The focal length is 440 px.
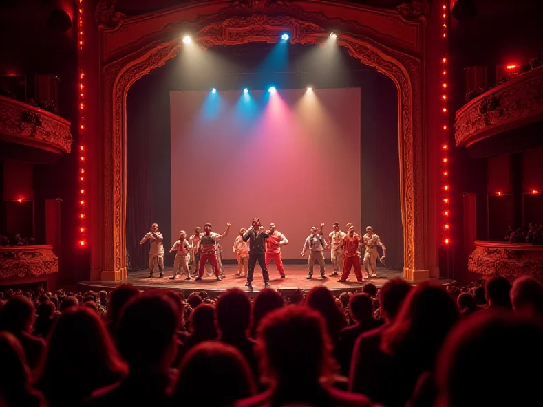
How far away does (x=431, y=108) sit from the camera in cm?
1165

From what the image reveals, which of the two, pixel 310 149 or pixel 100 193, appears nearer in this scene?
pixel 100 193

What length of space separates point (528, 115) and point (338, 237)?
21.1ft

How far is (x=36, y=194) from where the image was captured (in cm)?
1204

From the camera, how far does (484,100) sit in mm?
9512

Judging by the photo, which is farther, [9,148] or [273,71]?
[273,71]

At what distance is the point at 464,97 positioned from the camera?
11.5m

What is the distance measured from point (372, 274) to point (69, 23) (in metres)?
10.4

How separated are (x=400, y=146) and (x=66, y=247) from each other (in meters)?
9.37

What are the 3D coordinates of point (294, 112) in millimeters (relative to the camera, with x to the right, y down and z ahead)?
(784, -3148, 15367)

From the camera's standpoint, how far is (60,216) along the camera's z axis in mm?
12036

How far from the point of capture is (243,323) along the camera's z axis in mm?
2645

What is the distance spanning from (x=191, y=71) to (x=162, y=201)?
456 centimetres

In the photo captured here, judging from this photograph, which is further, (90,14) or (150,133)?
(150,133)

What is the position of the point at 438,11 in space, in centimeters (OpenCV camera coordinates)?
(427, -493, 1141)

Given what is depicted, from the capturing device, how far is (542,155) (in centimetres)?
1078

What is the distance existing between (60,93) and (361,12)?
8.28m

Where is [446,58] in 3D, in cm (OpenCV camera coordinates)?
(448, -373, 1140)

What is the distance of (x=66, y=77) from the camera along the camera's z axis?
11879mm

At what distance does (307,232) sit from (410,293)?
1339 cm

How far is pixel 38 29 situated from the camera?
11.8 meters
